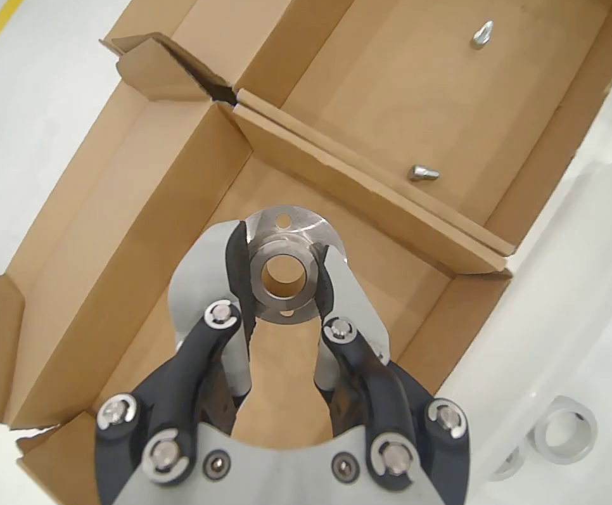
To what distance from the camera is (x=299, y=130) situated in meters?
0.203

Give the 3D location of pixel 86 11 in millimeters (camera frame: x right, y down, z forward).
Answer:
(-885, -982, 1092)

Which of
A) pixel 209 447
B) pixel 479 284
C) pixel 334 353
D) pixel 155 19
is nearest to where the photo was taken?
pixel 209 447

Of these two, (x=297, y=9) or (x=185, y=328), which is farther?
(x=297, y=9)

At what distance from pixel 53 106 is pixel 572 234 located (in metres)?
1.568

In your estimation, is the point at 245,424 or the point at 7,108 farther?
the point at 7,108

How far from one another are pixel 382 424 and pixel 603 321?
11.19 inches

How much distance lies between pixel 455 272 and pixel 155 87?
0.325 m

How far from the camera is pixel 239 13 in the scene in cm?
24.2

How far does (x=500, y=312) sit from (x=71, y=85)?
1530mm

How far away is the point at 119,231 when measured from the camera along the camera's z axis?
216 mm

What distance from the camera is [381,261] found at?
0.256m

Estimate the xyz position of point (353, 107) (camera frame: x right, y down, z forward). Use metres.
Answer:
(0.042, -0.128, 0.269)

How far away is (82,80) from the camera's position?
1.077 m

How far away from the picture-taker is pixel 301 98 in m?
0.273

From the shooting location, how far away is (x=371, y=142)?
26.6 centimetres

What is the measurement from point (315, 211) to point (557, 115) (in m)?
0.207

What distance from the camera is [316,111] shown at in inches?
10.68

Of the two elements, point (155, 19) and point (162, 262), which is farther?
point (155, 19)

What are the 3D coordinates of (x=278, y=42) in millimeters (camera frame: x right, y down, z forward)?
(-20, -158, 223)

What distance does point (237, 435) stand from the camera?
253 mm

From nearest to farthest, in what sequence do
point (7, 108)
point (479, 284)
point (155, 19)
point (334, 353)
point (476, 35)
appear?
point (334, 353) < point (479, 284) < point (476, 35) < point (155, 19) < point (7, 108)

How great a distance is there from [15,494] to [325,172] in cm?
44.2
